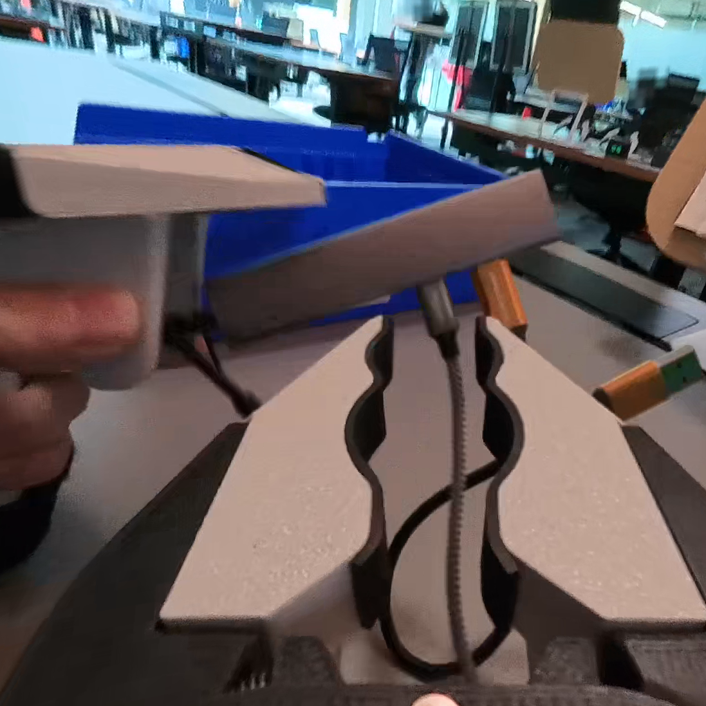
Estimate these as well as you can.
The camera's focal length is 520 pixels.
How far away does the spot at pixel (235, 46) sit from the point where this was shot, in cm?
approximately 344.7 cm

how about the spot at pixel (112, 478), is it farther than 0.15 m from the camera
yes

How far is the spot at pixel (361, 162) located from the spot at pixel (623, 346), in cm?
approximately 31.9 cm

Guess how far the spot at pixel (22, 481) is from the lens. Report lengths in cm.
approximately 17.0 cm

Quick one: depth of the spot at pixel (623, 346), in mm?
approximately 405 mm

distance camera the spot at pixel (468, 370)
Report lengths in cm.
approximately 34.6 cm

